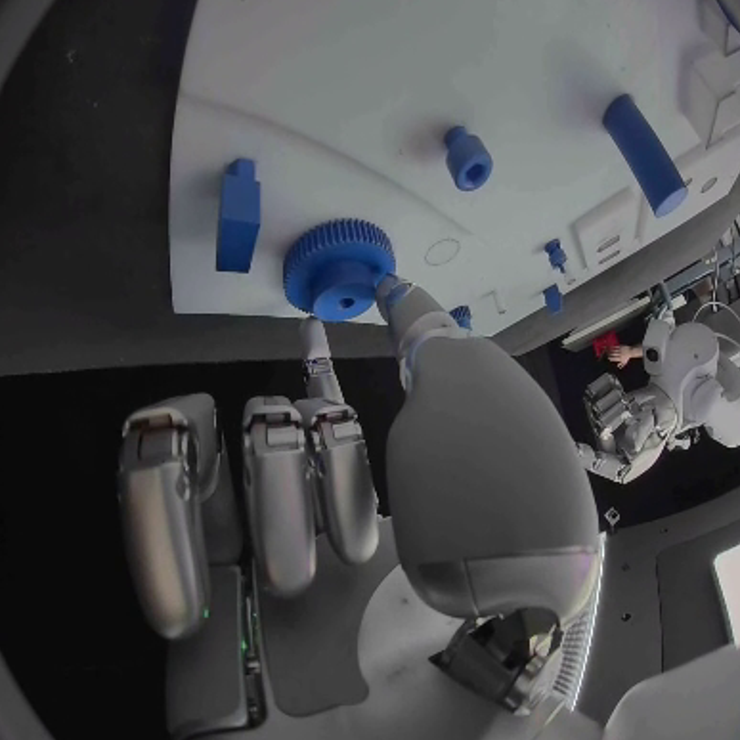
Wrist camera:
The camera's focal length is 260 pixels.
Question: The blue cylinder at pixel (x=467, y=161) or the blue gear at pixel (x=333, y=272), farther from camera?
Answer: blue gear

